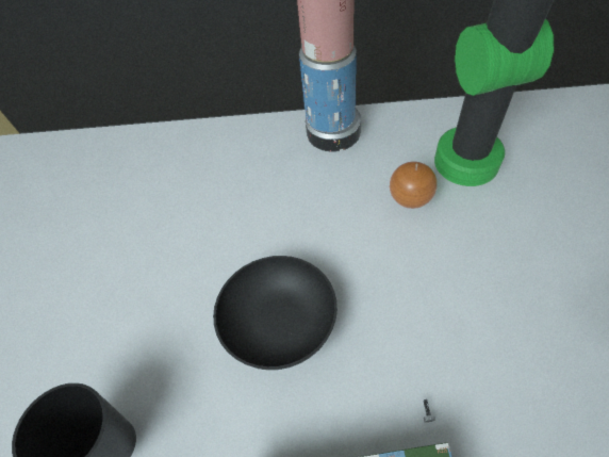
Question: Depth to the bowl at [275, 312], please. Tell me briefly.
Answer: Its depth is about 51.7cm.

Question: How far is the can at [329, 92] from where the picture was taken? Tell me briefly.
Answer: Estimated at 58.3cm.

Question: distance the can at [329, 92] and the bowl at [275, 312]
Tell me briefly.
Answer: Looks like 29.7cm.

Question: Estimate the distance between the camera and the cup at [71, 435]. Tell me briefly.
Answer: Roughly 43.4cm from the viewpoint.

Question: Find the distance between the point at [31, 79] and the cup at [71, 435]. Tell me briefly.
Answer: Around 73.6cm.

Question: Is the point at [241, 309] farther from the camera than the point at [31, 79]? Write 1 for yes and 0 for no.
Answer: 0

